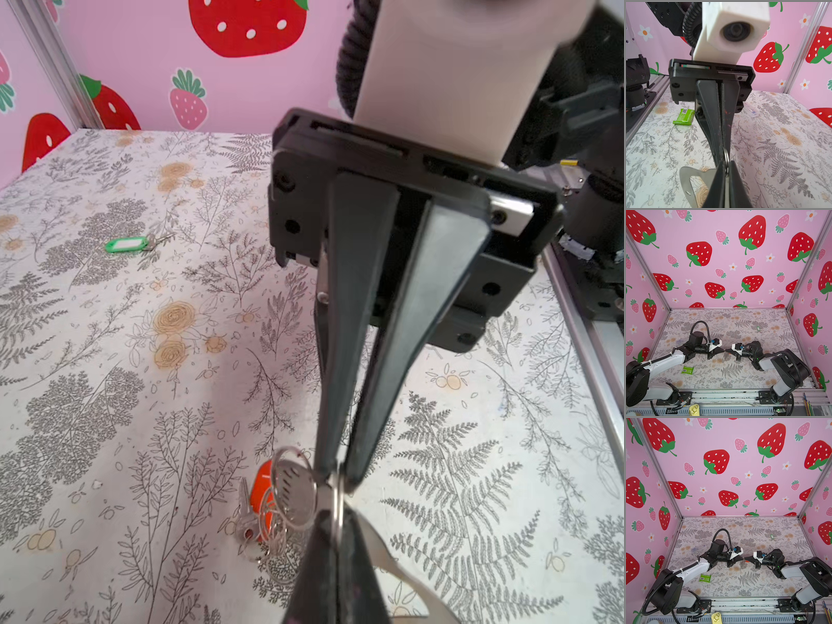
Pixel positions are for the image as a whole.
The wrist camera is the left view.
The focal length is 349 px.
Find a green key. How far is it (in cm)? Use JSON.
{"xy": [126, 245], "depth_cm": 40.2}
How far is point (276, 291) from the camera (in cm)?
35.7
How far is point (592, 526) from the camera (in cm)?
22.5
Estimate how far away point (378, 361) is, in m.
0.09
